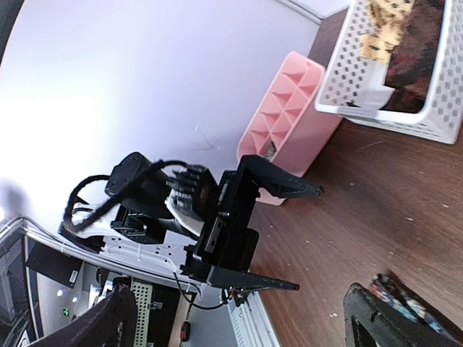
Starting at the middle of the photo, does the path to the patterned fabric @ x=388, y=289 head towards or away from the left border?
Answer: away from
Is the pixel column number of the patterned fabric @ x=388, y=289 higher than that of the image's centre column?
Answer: yes
